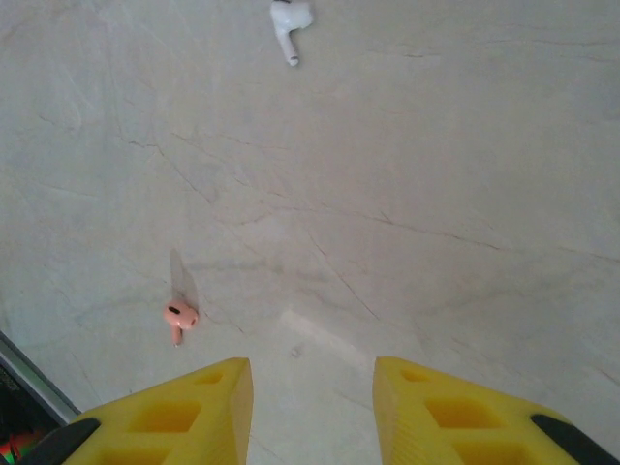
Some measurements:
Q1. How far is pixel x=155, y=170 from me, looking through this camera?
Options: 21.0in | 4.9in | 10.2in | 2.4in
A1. 10.2in

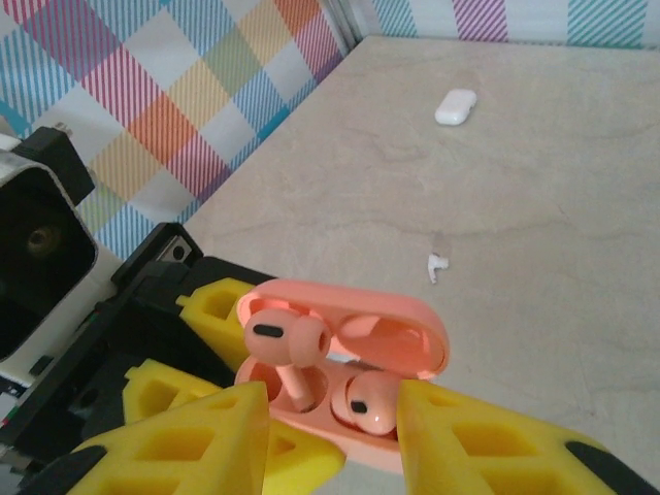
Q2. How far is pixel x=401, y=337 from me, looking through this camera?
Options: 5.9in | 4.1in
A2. 4.1in

